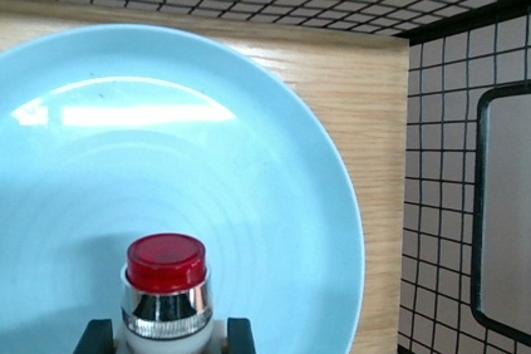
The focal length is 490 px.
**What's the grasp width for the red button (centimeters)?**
2.2cm

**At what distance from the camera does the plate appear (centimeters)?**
18.9cm

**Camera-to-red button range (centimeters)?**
13.8cm

